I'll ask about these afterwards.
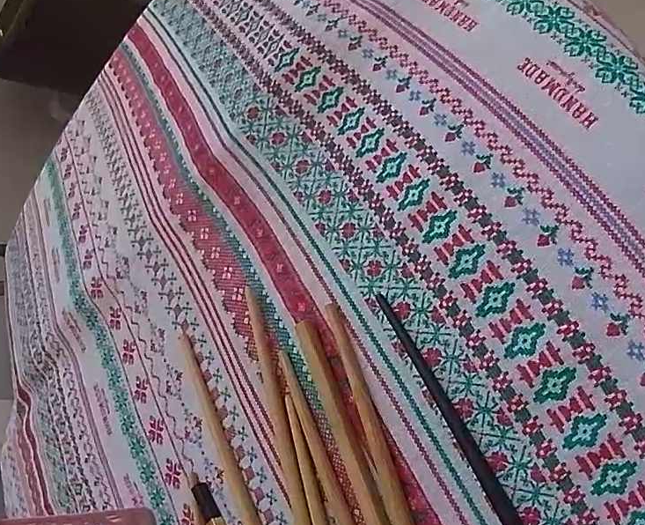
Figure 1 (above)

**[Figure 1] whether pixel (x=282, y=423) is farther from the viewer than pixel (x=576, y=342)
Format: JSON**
{"answer": true}

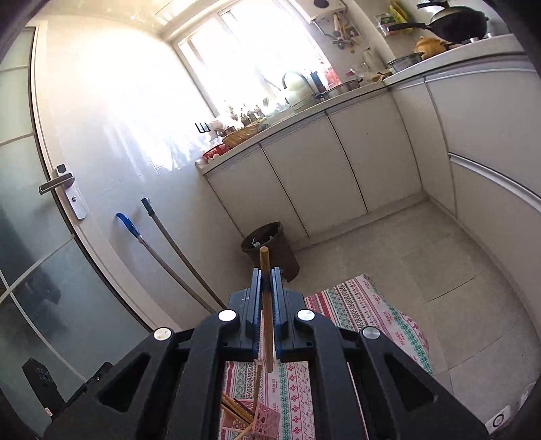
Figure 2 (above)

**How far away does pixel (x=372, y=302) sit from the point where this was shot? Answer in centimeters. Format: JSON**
{"answer_cm": 46.4}

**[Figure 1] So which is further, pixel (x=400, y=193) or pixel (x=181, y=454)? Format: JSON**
{"answer": "pixel (x=181, y=454)"}

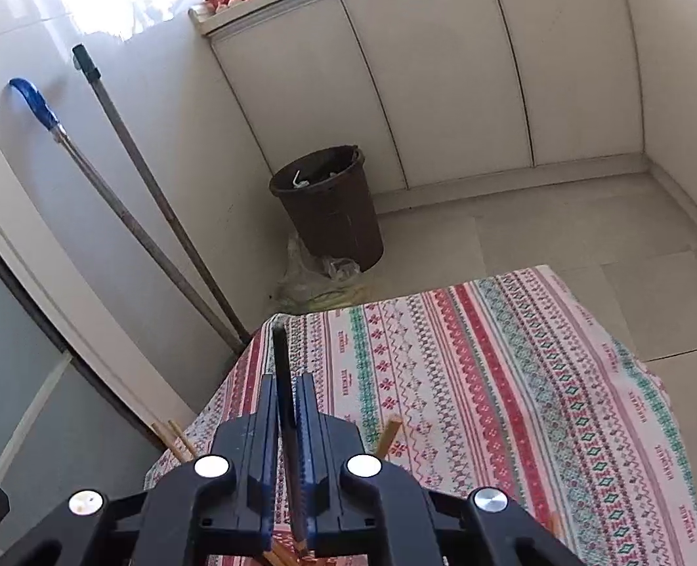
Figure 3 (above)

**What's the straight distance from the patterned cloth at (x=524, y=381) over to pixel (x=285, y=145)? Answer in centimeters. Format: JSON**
{"answer_cm": 100.2}

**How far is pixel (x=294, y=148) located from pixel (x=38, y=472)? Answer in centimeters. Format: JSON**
{"answer_cm": 107.8}

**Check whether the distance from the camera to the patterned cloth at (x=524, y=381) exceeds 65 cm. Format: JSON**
{"answer": false}

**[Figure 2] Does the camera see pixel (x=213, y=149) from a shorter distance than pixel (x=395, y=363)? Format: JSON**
{"answer": false}

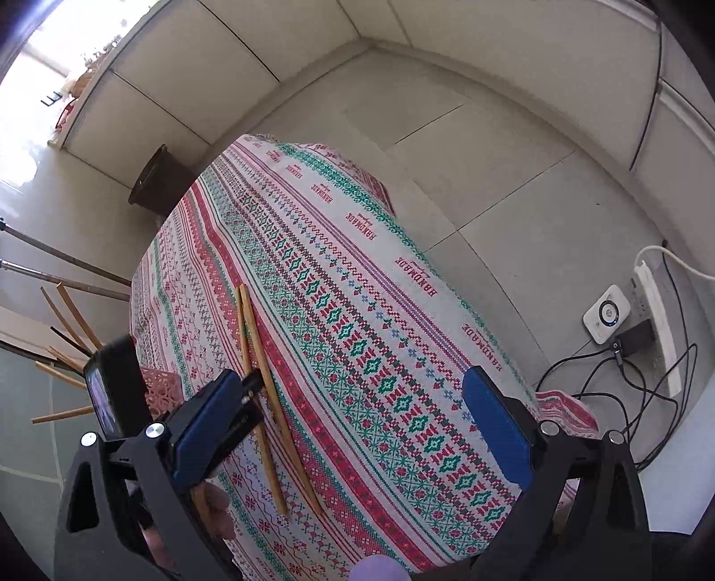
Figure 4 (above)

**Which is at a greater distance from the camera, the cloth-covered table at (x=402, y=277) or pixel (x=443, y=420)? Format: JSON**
{"answer": "cloth-covered table at (x=402, y=277)"}

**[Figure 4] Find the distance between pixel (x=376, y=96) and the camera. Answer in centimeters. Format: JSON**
{"answer_cm": 70.5}

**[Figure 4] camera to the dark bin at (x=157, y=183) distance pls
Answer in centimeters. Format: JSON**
{"answer_cm": 73.6}

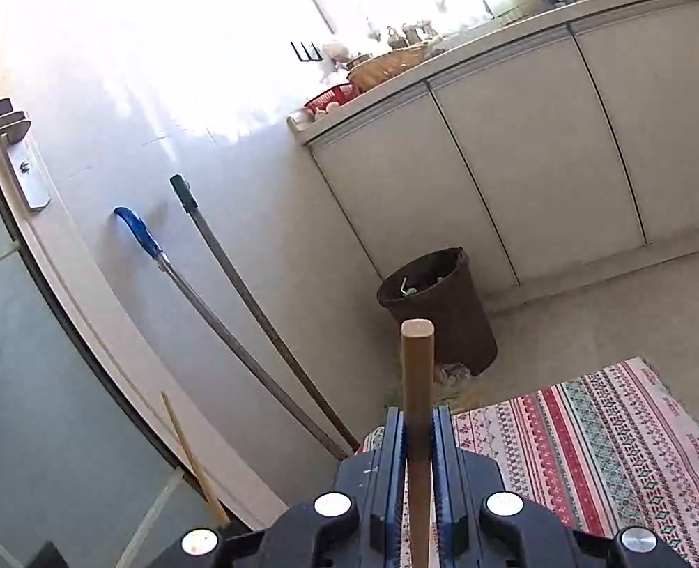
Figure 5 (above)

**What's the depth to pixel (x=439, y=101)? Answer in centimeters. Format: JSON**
{"answer_cm": 103.9}

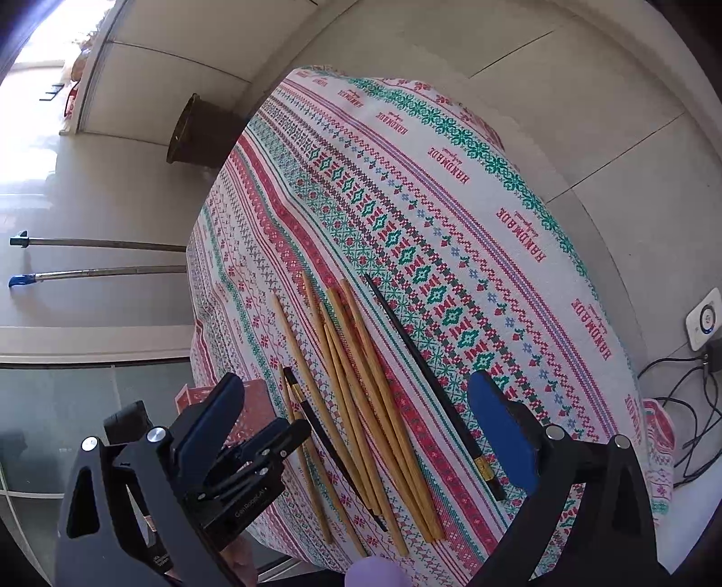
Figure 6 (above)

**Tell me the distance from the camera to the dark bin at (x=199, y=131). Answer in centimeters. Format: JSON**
{"answer_cm": 65.2}

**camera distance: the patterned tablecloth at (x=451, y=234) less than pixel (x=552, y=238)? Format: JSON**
{"answer": false}

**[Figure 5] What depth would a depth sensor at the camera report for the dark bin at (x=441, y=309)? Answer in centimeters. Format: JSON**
{"answer_cm": 101.8}

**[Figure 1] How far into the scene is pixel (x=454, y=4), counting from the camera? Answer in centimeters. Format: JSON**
{"answer_cm": 22.0}

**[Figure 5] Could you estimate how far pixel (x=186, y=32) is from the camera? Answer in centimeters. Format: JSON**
{"answer_cm": 92.4}

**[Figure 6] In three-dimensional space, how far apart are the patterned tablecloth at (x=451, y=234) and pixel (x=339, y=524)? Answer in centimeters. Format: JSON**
{"answer_cm": 31.3}

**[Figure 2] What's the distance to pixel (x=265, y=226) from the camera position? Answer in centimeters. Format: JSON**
{"answer_cm": 126.6}

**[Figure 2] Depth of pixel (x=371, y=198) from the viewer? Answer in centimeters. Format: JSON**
{"answer_cm": 110.4}

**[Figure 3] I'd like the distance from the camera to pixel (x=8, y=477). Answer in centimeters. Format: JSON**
{"answer_cm": 27.0}

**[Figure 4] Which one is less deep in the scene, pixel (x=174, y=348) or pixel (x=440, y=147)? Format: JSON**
{"answer": "pixel (x=174, y=348)"}

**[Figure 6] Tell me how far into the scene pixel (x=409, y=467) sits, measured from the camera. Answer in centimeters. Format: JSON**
{"answer_cm": 18.2}

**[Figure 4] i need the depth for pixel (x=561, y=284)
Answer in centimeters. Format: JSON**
{"answer_cm": 35.8}

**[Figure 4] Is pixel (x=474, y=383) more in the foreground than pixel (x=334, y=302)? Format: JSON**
{"answer": true}

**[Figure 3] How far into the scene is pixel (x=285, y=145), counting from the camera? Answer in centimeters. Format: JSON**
{"answer_cm": 117.0}

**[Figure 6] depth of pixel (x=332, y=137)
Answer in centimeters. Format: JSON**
{"answer_cm": 23.4}

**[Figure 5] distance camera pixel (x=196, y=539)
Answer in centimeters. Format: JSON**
{"answer_cm": 6.6}

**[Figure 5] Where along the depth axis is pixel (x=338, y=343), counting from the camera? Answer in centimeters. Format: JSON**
{"answer_cm": 107.7}

